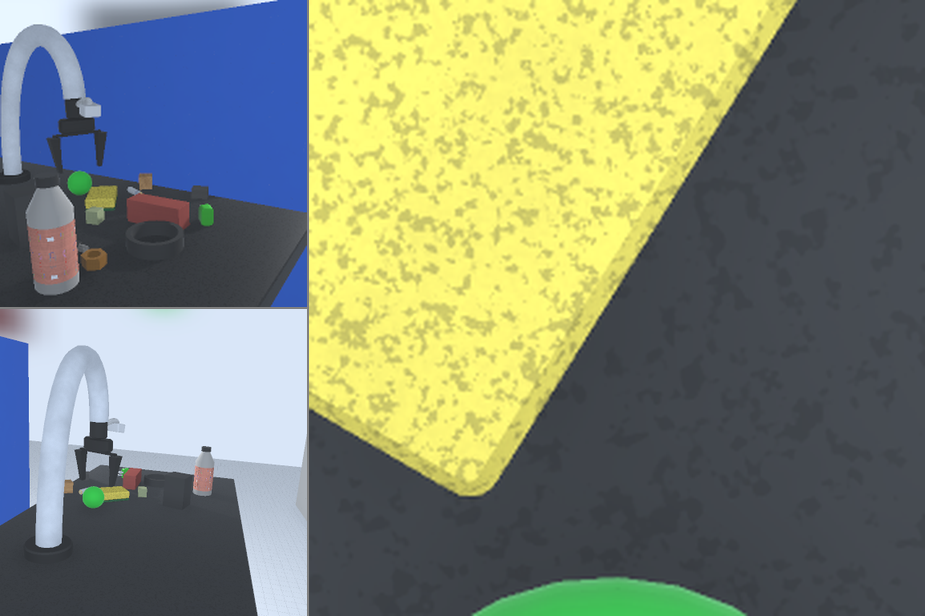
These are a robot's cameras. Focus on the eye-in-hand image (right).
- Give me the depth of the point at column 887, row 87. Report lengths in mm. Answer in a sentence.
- The point at column 887, row 87 lies at roughly 190 millimeters from the camera.
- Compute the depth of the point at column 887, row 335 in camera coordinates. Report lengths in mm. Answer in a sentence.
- The camera sees the point at column 887, row 335 at a depth of 195 millimeters.
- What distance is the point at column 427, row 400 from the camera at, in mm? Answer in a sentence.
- The distance between the lens and the point at column 427, row 400 is 169 millimeters.
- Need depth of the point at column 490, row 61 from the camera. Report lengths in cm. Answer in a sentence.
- The camera sees the point at column 490, row 61 at a depth of 16.3 centimeters.
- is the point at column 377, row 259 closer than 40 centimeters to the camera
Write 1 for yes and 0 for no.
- 1
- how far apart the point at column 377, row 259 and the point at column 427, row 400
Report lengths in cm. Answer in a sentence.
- The 3D distance between the point at column 377, row 259 and the point at column 427, row 400 comes to 1.4 centimeters.
